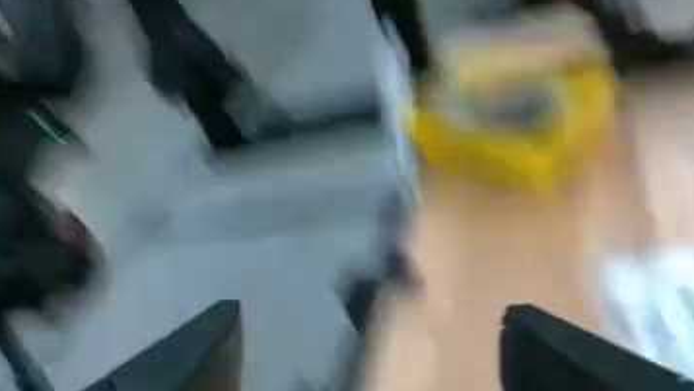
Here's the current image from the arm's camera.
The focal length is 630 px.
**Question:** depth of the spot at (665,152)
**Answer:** 50.1 centimetres

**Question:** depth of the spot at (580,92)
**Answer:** 53.1 centimetres

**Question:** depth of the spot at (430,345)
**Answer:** 41.9 centimetres

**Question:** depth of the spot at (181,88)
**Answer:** 67.7 centimetres

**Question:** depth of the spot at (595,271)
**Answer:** 42.4 centimetres

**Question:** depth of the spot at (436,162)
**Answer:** 56.6 centimetres

